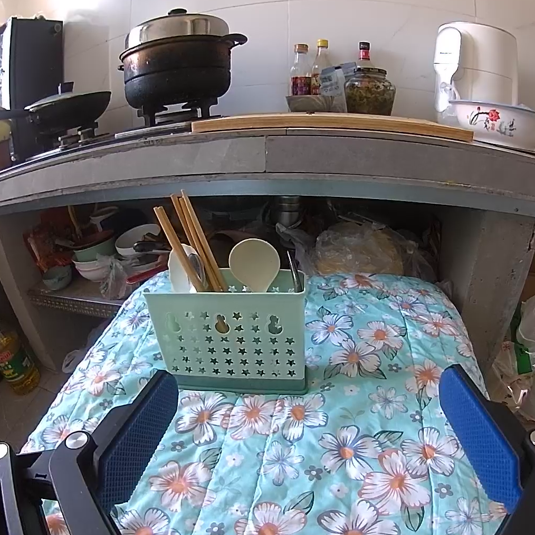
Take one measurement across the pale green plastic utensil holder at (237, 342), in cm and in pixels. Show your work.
True span ≈ 15.3 cm
Edge pixels: (225, 269), (225, 390)
Apparent span = 390 − 269 = 121 px
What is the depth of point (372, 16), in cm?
72.9
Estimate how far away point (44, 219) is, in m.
0.887
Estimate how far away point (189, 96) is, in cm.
61.7
